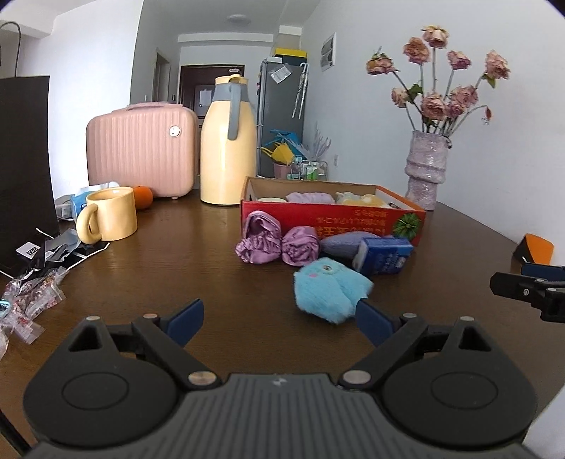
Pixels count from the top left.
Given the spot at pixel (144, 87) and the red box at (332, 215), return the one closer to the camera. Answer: the red box at (332, 215)
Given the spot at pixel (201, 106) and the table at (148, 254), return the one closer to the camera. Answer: the table at (148, 254)
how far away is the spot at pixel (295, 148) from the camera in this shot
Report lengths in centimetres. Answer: 253 cm
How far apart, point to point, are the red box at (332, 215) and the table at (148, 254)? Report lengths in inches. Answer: 11 in
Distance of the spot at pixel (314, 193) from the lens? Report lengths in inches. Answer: 23 in
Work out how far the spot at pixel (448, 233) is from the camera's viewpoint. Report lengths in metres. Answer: 0.54 m
